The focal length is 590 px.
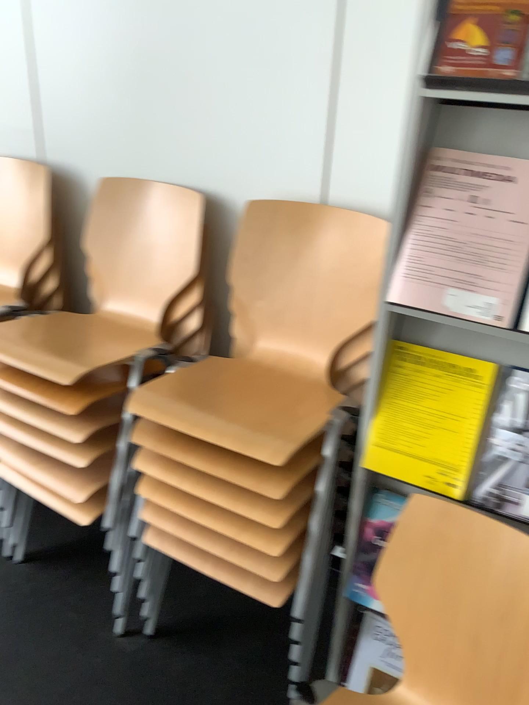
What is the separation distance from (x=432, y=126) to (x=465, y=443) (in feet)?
1.96

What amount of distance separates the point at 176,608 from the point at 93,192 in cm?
134

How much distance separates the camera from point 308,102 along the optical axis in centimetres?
146

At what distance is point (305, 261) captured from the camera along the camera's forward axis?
4.96 ft

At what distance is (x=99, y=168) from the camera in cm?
182

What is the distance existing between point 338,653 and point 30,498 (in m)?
1.09

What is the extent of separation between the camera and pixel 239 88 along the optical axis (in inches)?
60.8

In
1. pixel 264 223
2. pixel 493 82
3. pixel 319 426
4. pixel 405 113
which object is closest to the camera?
pixel 493 82

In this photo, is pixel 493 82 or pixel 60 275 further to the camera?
pixel 60 275

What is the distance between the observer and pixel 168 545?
1486 millimetres

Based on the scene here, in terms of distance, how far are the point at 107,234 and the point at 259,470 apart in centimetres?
98

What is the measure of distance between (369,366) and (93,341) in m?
0.75

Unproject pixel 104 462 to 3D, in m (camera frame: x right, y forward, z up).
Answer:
(-0.42, 1.55, -0.31)

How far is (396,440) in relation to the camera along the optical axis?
1.19 metres

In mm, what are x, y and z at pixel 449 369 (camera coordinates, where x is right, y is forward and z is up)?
(364, 1149, -47)

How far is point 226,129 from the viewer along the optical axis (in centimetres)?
160

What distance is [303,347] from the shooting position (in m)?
1.55

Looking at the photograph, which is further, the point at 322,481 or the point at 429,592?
the point at 322,481

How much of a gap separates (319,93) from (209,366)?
28.9 inches

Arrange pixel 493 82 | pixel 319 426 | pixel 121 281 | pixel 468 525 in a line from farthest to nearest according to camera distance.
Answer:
pixel 121 281 → pixel 319 426 → pixel 468 525 → pixel 493 82

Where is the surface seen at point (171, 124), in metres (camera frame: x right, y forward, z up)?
(-0.26, 1.67, 0.63)

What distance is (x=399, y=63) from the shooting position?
1.05 meters

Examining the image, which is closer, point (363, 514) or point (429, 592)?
point (429, 592)
